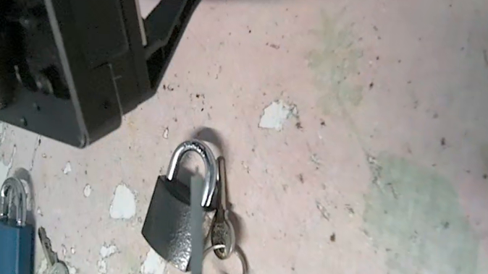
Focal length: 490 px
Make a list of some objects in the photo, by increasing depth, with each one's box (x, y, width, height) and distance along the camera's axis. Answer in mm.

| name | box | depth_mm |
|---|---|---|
| silver key | [209, 156, 27, 104] | 204 |
| black padlock | [142, 140, 76, 130] | 214 |

